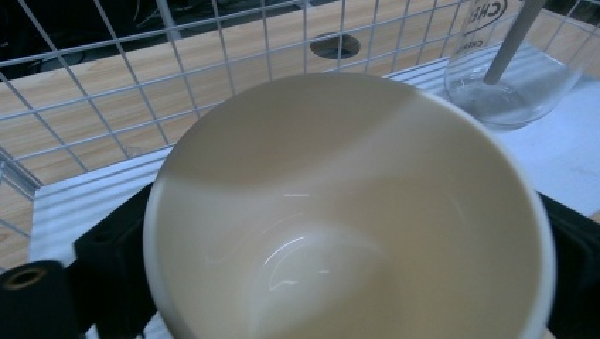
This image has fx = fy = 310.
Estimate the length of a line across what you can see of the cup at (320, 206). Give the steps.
Real size: about 8.7 cm
Edge pixels: (147, 206), (542, 206)
Size in pixels = 542 - 147 = 395 px
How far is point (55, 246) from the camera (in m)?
0.157
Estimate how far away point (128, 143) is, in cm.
21.9
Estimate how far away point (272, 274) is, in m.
0.110
